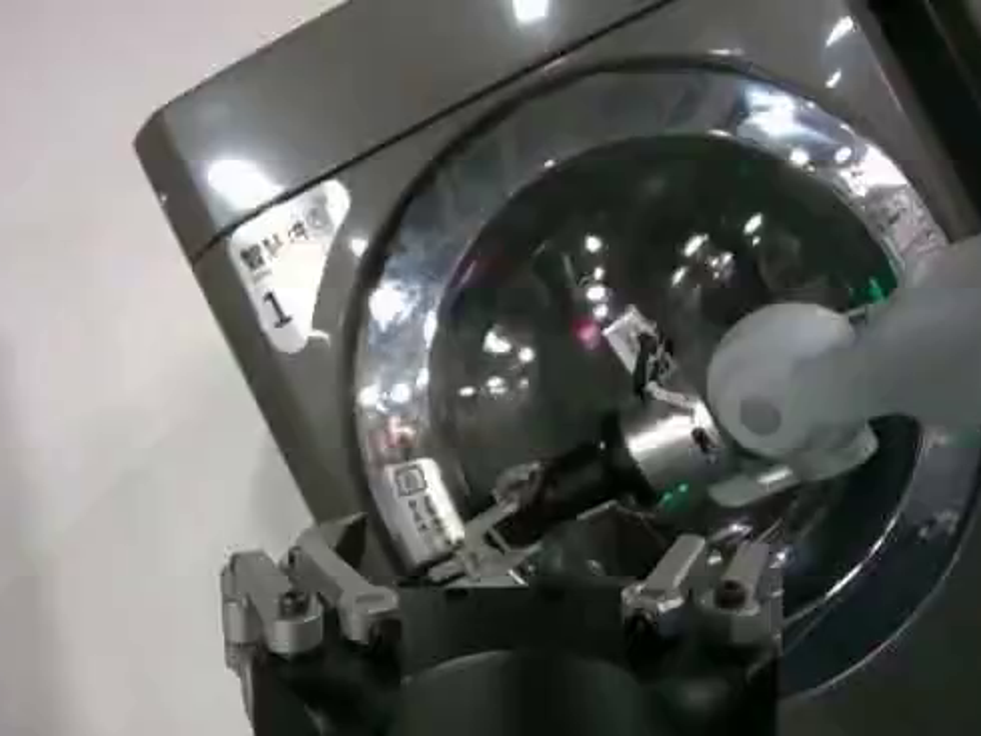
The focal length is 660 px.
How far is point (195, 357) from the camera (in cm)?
132.0
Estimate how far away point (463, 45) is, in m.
0.614
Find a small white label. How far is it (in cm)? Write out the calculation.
Pixel: (279, 245)
Opposite edges: (229, 243), (322, 269)
Size in pixels = sqrt((322 - 229)**2 + (269 - 243)**2) = 97 px
True size ~ 9.0 cm
Depth = focal length * true size / size in pixels = 660 * 9.0 / 97 = 61.2 cm
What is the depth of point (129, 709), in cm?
129.1
